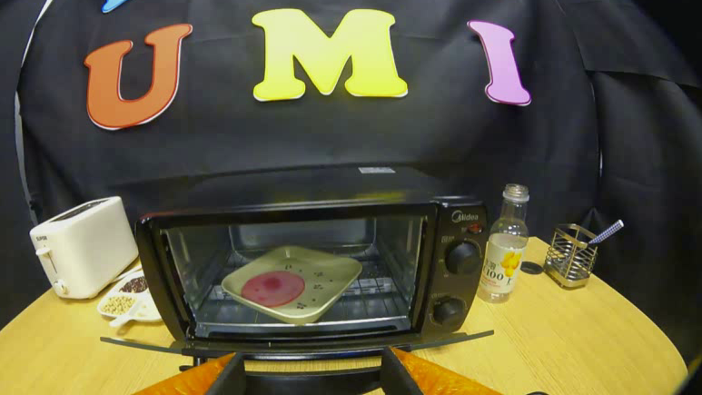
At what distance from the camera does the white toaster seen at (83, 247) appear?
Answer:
approx. 0.318m
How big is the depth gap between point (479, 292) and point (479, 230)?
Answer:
approx. 0.132m
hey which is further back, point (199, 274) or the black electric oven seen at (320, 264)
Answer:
the black electric oven seen at (320, 264)
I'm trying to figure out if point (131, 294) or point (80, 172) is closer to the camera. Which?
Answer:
point (131, 294)
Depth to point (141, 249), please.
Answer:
approx. 0.213m
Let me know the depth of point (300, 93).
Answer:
approx. 0.572m
